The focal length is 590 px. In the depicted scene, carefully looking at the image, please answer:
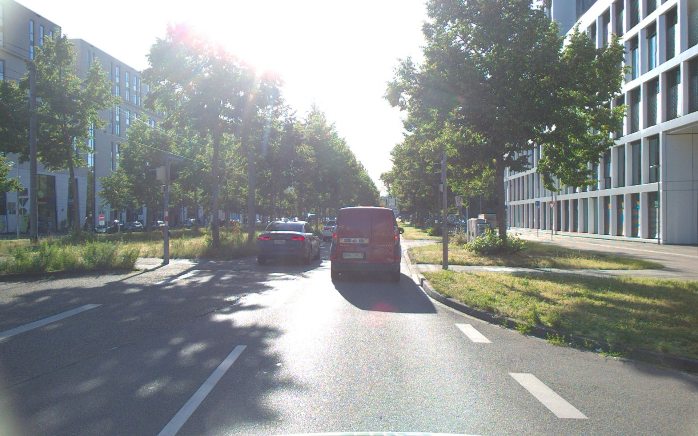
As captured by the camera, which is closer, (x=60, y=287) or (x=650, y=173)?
(x=60, y=287)

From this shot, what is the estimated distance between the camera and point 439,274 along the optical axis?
15042 mm

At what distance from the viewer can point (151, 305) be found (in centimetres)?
1022

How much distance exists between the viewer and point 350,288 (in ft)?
42.1

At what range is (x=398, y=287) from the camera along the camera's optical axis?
13.3m

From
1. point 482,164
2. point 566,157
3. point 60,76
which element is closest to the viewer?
point 566,157

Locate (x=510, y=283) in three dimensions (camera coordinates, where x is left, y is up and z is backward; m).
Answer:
(-3.45, -1.47, -13.01)

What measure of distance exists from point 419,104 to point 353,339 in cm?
1487

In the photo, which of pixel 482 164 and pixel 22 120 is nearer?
pixel 482 164

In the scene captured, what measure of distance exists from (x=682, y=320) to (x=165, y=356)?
280 inches

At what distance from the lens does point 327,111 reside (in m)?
52.5

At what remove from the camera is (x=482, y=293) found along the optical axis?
11.2 meters

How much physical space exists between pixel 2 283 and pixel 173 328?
752 centimetres

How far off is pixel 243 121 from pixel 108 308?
1599 cm

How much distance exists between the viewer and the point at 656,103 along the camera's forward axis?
37224 millimetres

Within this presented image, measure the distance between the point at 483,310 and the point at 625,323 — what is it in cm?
259

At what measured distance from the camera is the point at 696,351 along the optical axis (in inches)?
264

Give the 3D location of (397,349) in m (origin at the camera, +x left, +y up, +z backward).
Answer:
(-0.51, -1.56, -7.12)

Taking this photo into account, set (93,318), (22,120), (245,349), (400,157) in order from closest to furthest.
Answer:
(245,349) < (93,318) < (22,120) < (400,157)

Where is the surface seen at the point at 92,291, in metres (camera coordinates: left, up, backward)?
(5.26, -1.47, -11.76)

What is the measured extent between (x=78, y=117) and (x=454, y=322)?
3029 centimetres

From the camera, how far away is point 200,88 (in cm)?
2206
